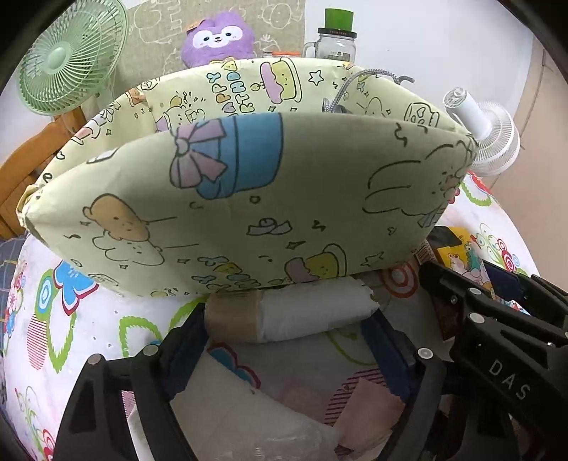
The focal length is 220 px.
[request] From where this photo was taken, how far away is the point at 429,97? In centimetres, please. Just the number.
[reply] 46.0
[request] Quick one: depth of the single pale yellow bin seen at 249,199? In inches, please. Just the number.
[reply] 2.3
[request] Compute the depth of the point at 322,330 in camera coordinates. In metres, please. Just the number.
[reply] 0.105
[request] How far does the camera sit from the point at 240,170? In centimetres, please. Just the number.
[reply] 4.9
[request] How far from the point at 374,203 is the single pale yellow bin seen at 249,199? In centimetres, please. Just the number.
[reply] 4.3
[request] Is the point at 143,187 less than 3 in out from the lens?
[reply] Yes.
